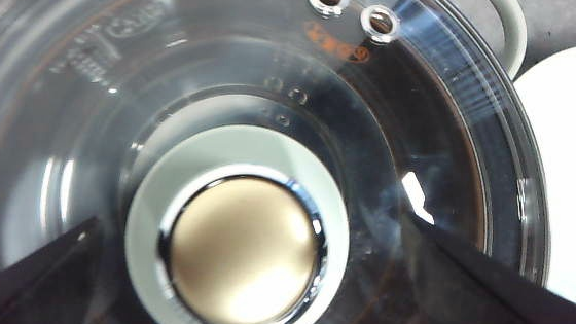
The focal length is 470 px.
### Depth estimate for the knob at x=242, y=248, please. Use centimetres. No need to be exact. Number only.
12

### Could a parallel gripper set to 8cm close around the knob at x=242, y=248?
Yep

